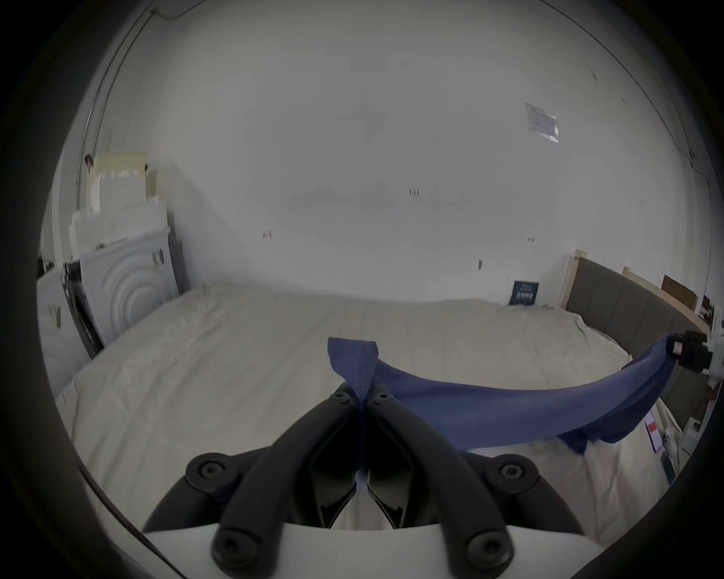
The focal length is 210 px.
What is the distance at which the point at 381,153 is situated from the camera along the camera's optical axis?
73.6cm

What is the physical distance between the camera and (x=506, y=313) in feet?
2.552

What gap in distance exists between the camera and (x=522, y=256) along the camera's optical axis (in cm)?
83.3

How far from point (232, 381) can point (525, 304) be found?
49.90 inches

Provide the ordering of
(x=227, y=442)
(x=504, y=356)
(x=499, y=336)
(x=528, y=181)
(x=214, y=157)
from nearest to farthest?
1. (x=227, y=442)
2. (x=504, y=356)
3. (x=499, y=336)
4. (x=528, y=181)
5. (x=214, y=157)

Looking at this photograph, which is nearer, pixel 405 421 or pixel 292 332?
pixel 405 421

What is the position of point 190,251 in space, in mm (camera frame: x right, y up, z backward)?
(-985, 220, -950)

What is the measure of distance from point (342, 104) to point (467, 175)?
23.54 inches

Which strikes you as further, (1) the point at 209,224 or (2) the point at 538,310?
(1) the point at 209,224

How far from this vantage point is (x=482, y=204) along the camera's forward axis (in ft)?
2.536

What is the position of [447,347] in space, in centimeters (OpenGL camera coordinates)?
(24.8, -16.7, -57.7)

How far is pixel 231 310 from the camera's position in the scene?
71.4 centimetres

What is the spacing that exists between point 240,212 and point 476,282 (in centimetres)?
115.1

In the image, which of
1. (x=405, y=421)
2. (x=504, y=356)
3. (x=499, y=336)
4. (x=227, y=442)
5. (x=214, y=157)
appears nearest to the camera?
(x=405, y=421)

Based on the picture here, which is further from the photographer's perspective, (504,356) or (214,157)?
(214,157)

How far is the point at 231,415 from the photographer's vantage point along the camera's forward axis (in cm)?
32.1

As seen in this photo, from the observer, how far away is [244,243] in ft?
2.996

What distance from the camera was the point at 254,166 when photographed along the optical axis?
0.774 meters

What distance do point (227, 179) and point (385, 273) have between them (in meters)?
0.882

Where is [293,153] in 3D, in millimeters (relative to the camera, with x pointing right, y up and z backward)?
(-292, 576, -751)

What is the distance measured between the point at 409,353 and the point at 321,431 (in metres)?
0.527

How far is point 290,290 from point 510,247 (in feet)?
3.467

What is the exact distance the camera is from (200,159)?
0.756m
